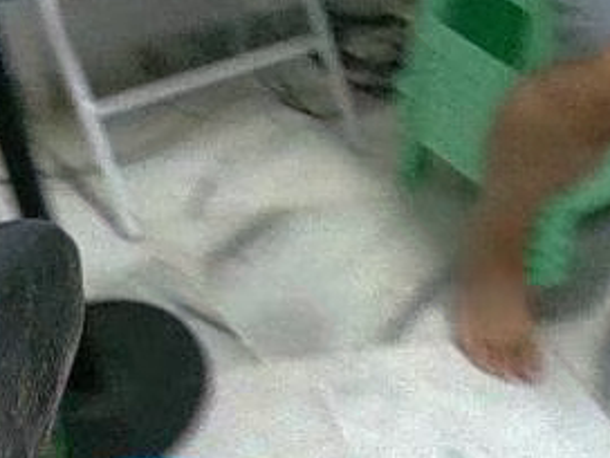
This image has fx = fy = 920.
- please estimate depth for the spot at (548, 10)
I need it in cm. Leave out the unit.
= 87.0
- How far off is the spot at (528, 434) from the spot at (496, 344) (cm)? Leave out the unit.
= 11.3
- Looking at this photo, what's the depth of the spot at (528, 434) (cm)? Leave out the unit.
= 101.2
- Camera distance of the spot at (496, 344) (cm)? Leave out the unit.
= 107.6
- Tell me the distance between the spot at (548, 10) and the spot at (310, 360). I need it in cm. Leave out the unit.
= 49.2
